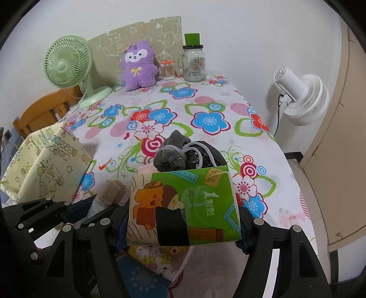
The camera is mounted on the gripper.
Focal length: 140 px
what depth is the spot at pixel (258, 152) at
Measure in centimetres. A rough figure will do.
22 cm.
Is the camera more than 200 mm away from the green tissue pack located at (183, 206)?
No.
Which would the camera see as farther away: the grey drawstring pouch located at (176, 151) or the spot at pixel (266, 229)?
The grey drawstring pouch located at (176, 151).
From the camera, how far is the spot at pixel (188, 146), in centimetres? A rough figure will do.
18 cm.
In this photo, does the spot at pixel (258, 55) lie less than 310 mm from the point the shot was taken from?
No.
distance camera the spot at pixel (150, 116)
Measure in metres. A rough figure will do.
0.32 m.
